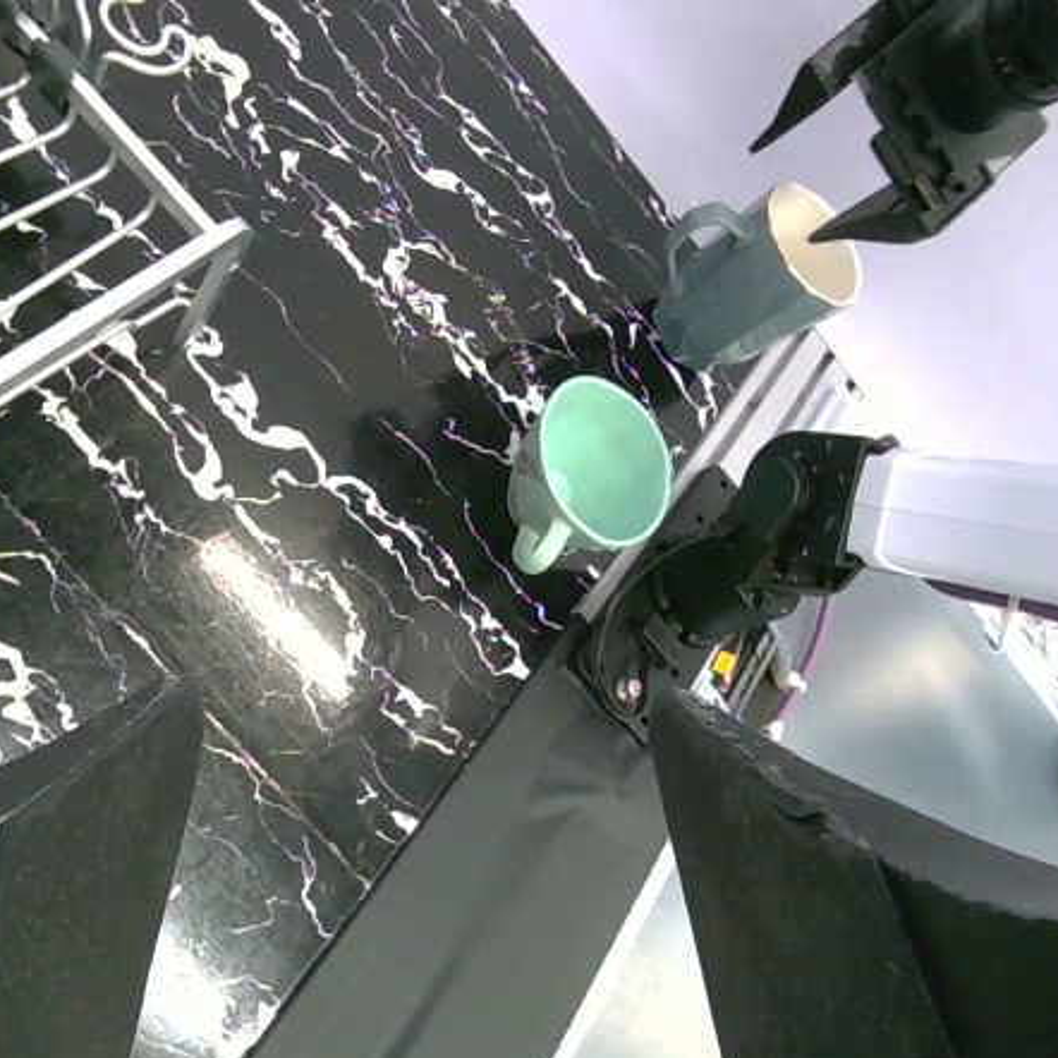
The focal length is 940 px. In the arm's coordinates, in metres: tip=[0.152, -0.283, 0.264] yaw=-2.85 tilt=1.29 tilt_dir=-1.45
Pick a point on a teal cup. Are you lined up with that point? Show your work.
Teal cup: pixel (590, 489)
Spot straight below the gripper: (75, 839)
Gap right in the picture: about 0.238 m
Gap up in the picture: about 0.201 m
Picture right, in the arm's axes = (cos(yaw), sin(yaw)) = (cos(-2.85), sin(-2.85)) = (-0.958, -0.287)
Picture up, in the arm's axes = (-sin(yaw), cos(yaw)) = (0.287, -0.958)
Move = gap right * picture right + gap up * picture up = 0.238 * (-0.958, -0.287) + 0.201 * (0.287, -0.958) = (-0.170, -0.261) m
New position = tip + move = (0.152, -0.283) + (-0.170, -0.261) = (-0.018, -0.544) m
Length of the move = sqrt((-0.170)^2 + (-0.261)^2) = 0.311 m
Lined up (within 0.02 m)? 0.311 >= 0.02, so no
